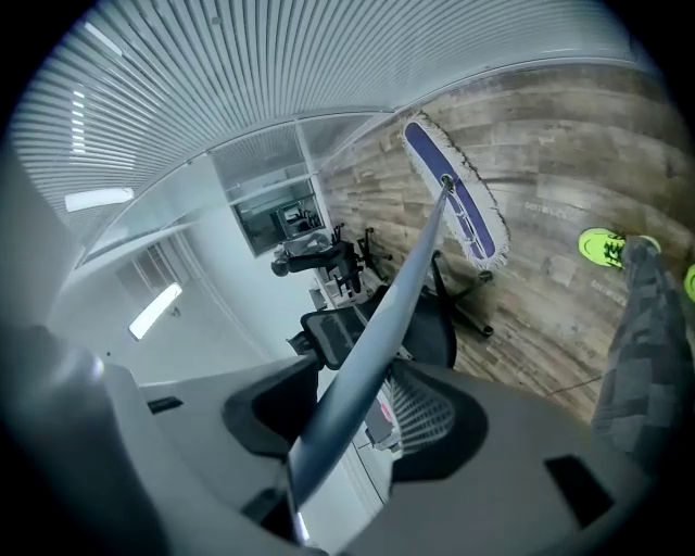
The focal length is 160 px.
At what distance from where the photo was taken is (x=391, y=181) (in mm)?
1245

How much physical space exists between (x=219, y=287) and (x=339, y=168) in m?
3.381

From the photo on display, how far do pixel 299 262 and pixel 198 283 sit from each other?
9.066 ft

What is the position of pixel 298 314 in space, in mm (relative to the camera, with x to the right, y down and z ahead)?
(-1392, 905, 4180)

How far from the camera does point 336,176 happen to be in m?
2.262

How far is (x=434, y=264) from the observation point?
1.070m

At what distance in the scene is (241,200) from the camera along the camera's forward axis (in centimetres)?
288.0

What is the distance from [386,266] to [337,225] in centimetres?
177.4

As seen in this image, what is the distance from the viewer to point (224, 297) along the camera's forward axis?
316.6 centimetres

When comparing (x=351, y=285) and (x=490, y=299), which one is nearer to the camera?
(x=490, y=299)

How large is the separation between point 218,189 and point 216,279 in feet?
7.923

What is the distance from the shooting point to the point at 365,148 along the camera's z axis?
131.4 centimetres

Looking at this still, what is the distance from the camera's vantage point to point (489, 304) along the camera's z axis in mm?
847

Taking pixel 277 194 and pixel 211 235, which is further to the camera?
pixel 277 194

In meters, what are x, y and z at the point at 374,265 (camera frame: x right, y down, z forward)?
(0.313, -0.197, 2.178)

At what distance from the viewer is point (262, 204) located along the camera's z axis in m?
3.207

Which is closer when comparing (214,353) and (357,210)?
(357,210)
